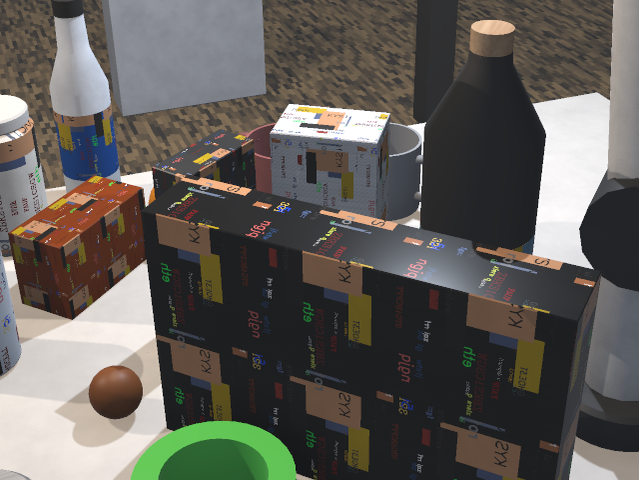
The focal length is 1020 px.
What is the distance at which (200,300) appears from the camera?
72.5 centimetres

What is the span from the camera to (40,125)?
107.10 inches

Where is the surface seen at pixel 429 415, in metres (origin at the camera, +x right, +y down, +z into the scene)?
(0.074, 0.117, 0.679)

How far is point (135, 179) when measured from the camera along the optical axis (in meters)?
1.175

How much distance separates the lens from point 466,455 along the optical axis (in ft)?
2.234

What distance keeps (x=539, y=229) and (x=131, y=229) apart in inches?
16.62

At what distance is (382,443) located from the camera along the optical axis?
0.711 m

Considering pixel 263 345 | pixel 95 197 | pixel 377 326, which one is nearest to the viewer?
pixel 377 326

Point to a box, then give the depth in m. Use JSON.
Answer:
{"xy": [79, 246], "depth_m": 0.924}

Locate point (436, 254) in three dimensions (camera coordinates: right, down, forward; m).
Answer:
(0.076, 0.009, 0.654)

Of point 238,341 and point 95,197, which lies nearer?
point 238,341

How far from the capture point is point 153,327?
3.053 feet

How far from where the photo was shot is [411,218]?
1.092 metres

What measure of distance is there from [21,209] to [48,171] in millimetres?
1535

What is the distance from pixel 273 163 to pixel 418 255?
0.896 feet

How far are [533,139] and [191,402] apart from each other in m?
0.324

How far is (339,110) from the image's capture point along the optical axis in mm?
916

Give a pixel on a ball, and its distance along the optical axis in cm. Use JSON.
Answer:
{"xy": [115, 392], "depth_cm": 80.0}

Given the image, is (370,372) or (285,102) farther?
(285,102)
